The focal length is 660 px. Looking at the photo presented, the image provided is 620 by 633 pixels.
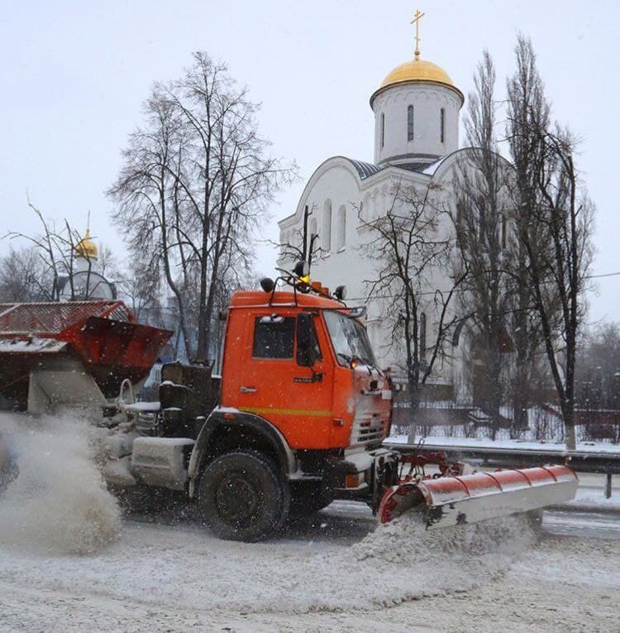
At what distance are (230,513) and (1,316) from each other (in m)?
4.37

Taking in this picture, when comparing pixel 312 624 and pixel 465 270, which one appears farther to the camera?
pixel 465 270

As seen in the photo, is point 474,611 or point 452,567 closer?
point 474,611

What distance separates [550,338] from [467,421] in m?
4.20

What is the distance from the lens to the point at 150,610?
4730 millimetres

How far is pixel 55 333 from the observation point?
8094 millimetres

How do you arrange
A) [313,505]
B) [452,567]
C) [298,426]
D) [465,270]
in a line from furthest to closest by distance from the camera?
[465,270]
[313,505]
[298,426]
[452,567]

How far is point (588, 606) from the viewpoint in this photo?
4938mm

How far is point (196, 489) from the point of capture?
284 inches

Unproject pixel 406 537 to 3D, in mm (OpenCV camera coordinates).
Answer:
(867, 1988, 5957)

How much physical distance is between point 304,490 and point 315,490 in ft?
0.45

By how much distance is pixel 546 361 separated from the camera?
81.8ft

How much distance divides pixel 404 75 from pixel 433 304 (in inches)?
546

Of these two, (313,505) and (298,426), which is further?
(313,505)

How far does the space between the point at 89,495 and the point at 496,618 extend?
4063 millimetres

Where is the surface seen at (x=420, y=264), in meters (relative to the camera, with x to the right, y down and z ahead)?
(4.93, -2.32, 29.52)

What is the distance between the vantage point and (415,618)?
15.3ft

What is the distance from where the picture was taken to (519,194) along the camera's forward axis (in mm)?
19422

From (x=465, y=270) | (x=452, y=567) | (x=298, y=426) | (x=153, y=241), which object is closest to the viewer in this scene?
(x=452, y=567)

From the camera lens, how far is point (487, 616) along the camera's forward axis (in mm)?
4691

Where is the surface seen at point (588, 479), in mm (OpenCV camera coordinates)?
(5613, 3286, 13344)

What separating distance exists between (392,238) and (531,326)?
6.88 meters

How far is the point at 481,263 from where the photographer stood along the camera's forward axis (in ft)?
79.8
